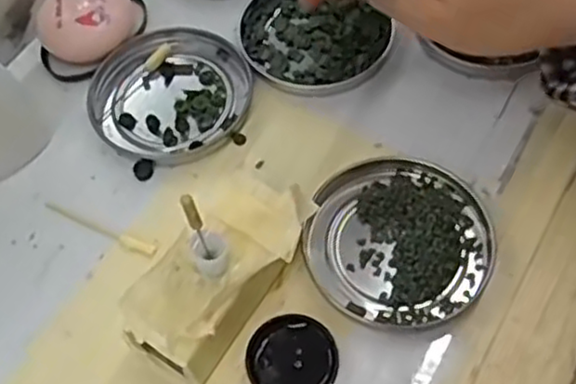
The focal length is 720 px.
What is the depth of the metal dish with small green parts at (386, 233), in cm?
31.2
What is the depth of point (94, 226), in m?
0.324
